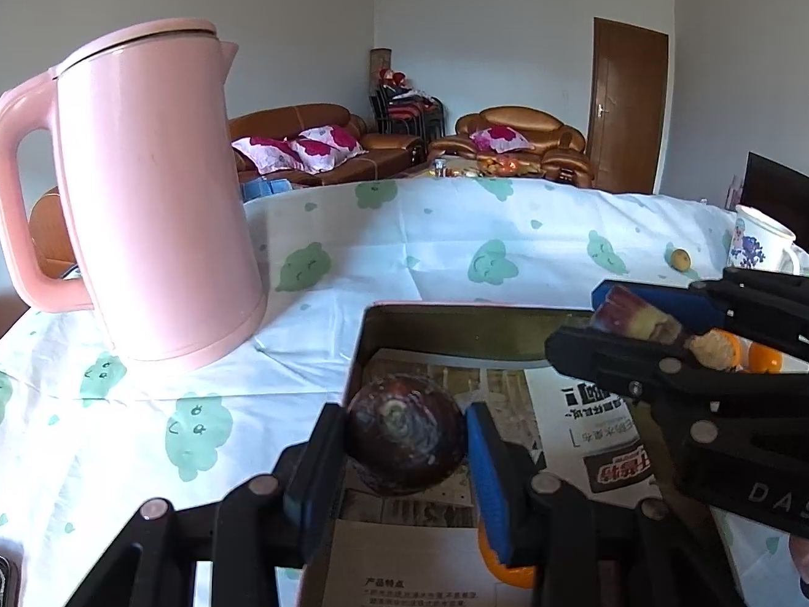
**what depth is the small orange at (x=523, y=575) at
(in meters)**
0.104 meters.

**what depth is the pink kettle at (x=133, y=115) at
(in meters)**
0.144 meters.

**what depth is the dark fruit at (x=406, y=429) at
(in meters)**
0.110 meters.

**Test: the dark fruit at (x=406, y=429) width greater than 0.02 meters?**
Yes.

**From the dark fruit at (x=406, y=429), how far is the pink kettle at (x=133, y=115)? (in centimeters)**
21.1 centimeters.

